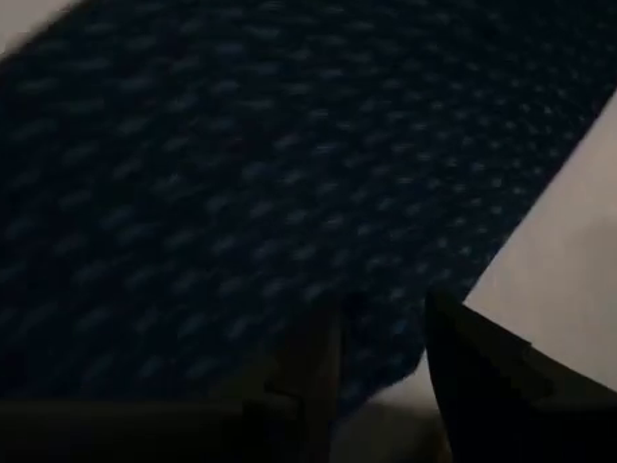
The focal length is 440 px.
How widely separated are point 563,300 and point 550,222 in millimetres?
49

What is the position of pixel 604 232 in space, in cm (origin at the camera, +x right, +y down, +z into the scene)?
(19.9, 0.0, 27.3)

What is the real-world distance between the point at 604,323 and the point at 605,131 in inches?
5.29

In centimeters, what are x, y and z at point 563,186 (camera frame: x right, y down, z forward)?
(16.6, -2.9, 26.6)

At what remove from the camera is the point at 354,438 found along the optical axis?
0.612 ft

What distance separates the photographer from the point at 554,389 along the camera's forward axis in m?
0.057

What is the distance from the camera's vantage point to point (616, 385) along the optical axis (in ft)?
0.838

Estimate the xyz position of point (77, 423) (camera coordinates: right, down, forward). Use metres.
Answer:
(-0.019, 0.015, 0.037)

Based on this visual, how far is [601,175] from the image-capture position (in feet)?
0.917

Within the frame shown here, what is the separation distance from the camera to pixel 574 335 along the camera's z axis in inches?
9.90

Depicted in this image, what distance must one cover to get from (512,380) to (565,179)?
25.5cm

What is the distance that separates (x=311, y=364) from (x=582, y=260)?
0.262 m

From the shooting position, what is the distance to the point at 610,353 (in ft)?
0.847

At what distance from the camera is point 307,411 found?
0.207ft

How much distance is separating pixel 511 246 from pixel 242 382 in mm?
223

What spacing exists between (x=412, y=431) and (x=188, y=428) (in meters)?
0.182

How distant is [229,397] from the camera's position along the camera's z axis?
6.0cm

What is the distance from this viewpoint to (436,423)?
196mm
